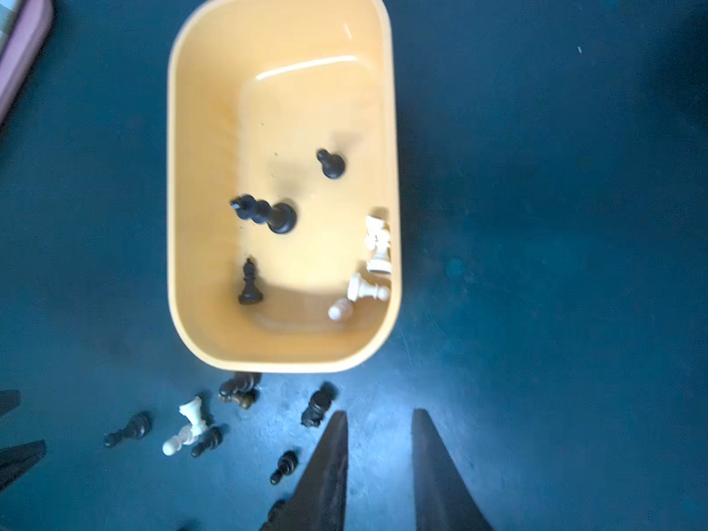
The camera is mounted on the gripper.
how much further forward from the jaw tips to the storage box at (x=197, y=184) 6.6 inches.
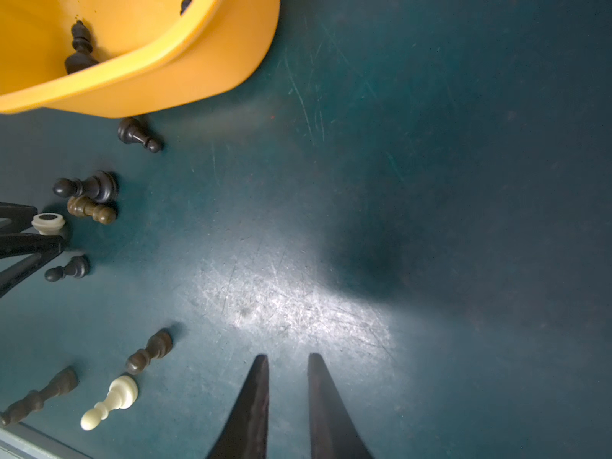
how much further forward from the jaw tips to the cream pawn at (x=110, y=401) 1.9 inches.
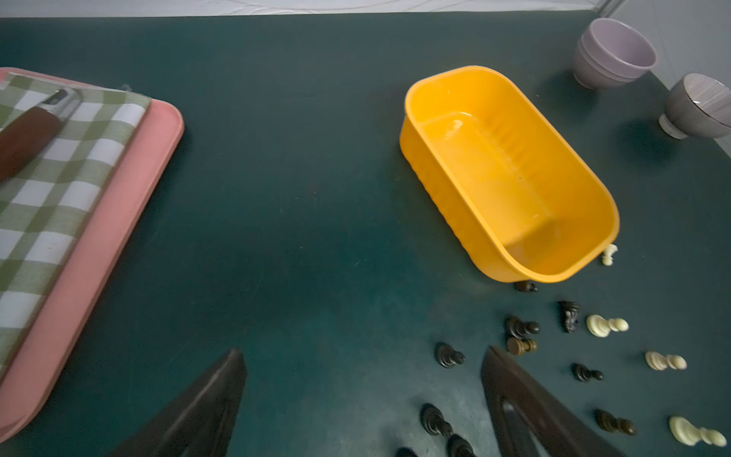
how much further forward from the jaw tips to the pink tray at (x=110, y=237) 5.5 inches.
